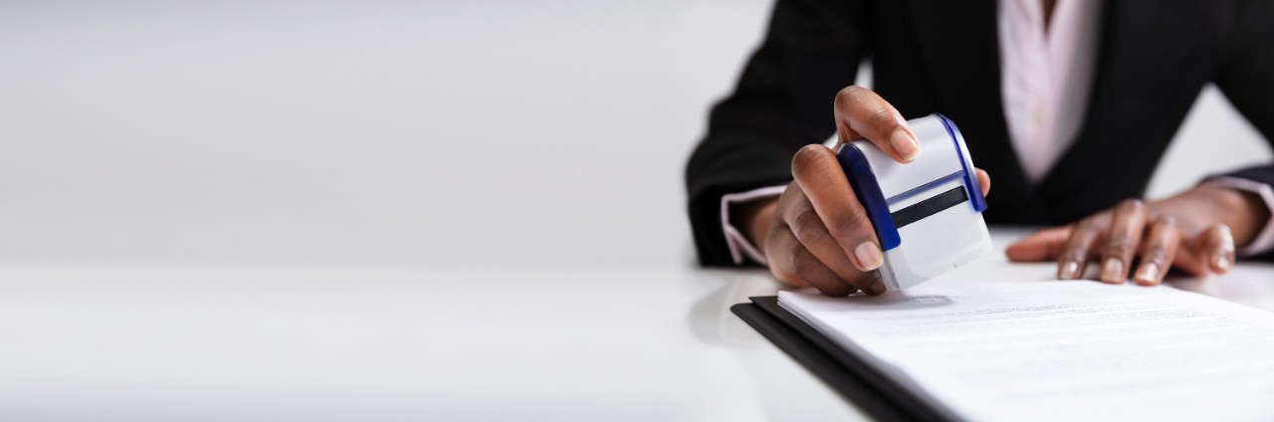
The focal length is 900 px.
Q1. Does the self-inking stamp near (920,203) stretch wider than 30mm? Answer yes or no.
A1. yes

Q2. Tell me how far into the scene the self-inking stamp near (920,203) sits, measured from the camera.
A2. 376mm

